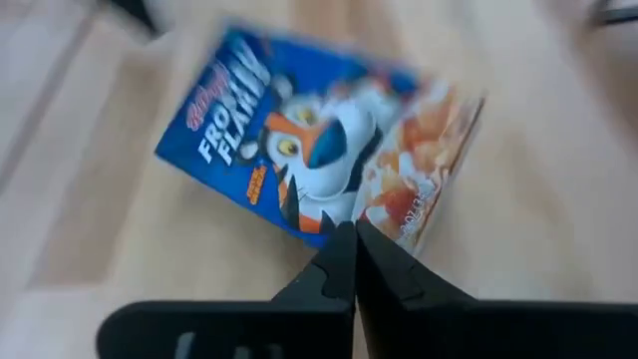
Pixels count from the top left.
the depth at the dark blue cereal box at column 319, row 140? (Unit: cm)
about 12.7 cm
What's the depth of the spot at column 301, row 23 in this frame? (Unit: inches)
about 8.0 in
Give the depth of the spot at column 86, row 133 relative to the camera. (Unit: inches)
about 7.2 in
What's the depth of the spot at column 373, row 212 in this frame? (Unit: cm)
about 11.6 cm
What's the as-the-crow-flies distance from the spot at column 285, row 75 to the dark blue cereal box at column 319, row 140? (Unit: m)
about 0.035 m
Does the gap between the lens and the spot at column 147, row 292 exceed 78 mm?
yes
